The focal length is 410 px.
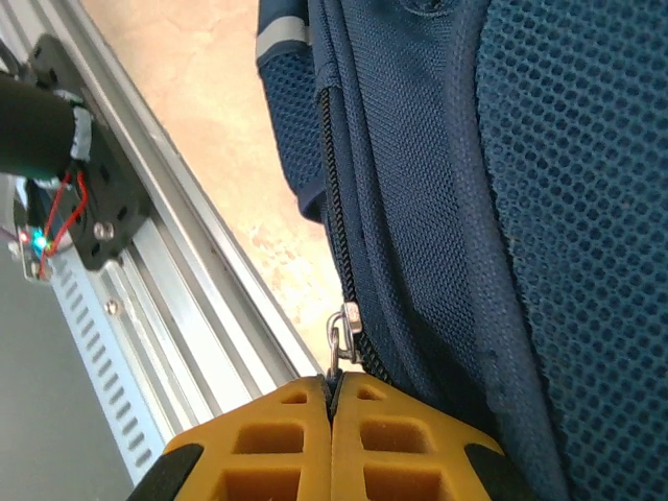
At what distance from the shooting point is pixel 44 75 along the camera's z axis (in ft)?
1.038

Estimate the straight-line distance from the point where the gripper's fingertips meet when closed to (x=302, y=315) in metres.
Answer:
0.112

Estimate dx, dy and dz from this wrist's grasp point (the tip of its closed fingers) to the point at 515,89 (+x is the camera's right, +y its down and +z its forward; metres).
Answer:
(0.042, -0.074, 0.003)

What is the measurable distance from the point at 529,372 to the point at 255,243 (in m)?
0.164

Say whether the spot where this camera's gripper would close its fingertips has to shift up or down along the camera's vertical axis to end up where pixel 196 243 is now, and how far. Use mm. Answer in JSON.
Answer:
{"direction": "up", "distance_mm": 39}

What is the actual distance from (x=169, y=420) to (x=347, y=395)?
0.695 ft

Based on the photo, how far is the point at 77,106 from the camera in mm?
282

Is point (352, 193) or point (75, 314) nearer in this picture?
point (352, 193)

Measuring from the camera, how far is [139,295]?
0.263m

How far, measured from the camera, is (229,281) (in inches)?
9.08

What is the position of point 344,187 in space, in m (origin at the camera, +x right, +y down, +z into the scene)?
(0.003, -0.019, 0.123)

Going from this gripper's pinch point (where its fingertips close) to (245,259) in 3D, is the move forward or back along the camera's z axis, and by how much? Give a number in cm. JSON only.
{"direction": "forward", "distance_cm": 13.2}

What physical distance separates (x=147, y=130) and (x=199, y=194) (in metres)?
0.070

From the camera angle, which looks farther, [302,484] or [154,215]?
[154,215]

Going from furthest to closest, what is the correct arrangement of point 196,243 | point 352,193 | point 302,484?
point 196,243, point 352,193, point 302,484

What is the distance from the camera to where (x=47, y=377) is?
31.1 cm

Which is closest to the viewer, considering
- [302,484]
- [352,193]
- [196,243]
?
[302,484]

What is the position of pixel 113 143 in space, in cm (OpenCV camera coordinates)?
(-15.3, -7.3, 27.7)

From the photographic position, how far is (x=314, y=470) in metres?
0.057

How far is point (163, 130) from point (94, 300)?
127mm

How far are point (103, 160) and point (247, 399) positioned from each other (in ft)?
0.609

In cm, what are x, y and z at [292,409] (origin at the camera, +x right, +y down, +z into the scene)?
(-0.8, 2.9, 7.4)

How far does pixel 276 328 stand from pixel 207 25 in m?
0.190

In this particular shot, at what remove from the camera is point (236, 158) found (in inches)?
9.18

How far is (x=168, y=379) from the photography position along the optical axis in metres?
0.250

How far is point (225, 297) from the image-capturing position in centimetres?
23.1

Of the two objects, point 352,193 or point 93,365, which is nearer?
point 352,193
